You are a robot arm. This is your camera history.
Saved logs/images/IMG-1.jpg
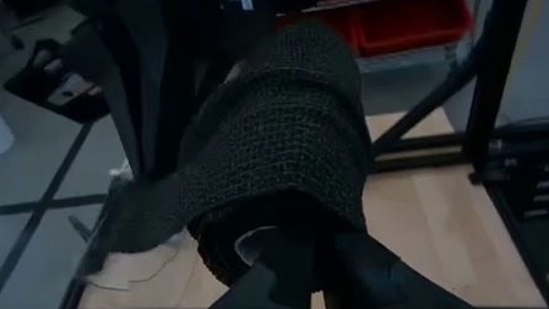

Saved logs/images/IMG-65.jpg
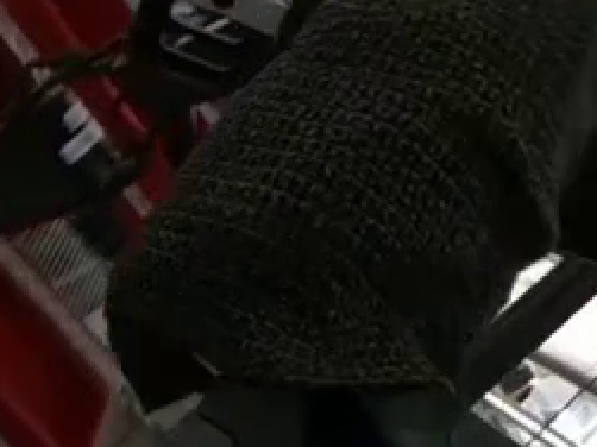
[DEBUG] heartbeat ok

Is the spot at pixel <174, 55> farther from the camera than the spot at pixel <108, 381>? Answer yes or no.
no
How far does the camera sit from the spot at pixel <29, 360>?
81.8 in
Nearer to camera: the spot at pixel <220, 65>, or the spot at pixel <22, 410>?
the spot at pixel <220, 65>
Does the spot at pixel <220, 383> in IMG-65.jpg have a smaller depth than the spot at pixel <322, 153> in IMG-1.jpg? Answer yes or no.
yes
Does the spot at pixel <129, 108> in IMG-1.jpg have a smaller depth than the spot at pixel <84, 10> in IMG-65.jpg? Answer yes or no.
yes
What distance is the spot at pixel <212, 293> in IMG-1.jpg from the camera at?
25.3 in
